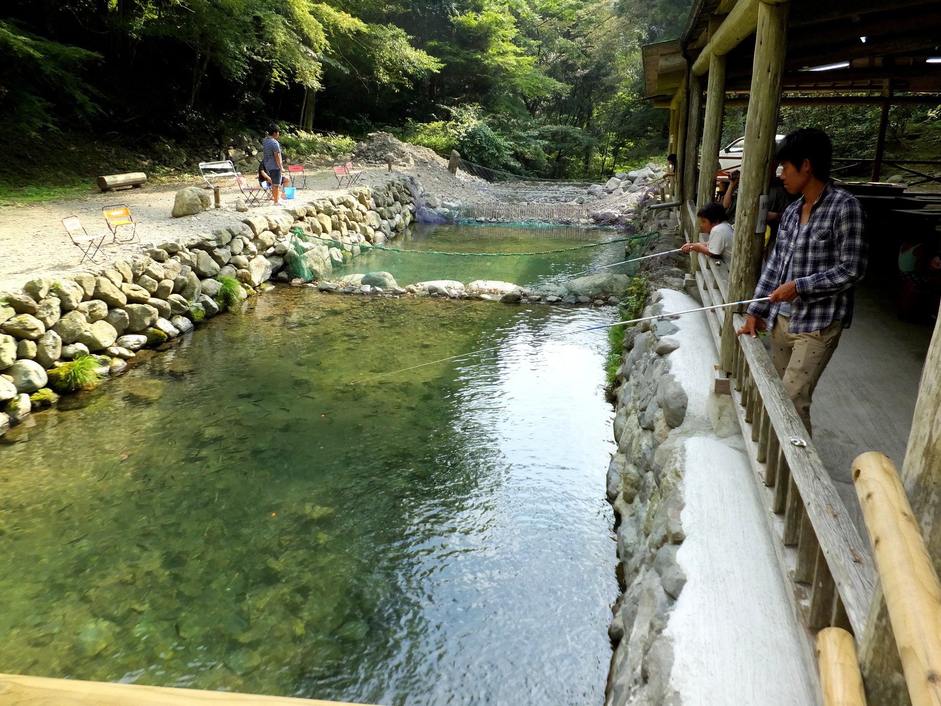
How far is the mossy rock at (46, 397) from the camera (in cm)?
550.8
